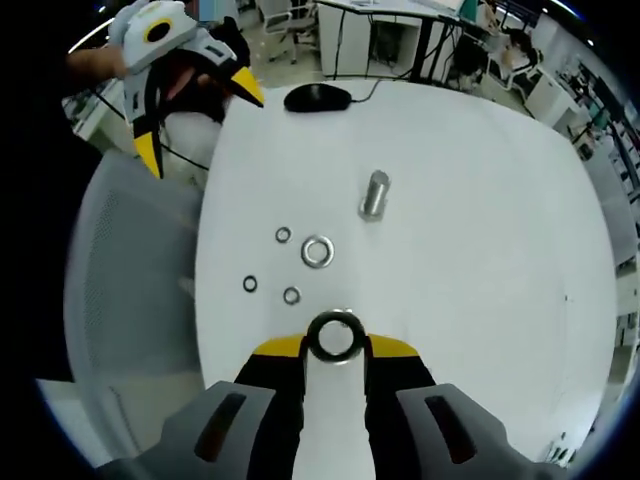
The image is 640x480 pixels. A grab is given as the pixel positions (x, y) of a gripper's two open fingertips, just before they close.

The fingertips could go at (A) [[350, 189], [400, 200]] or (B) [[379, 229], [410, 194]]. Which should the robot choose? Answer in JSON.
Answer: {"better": "A", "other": "slips"}

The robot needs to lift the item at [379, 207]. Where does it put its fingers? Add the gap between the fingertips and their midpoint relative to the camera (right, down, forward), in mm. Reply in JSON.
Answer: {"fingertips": [[348, 189], [402, 203]], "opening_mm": 55, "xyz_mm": [47, -48, 204]}

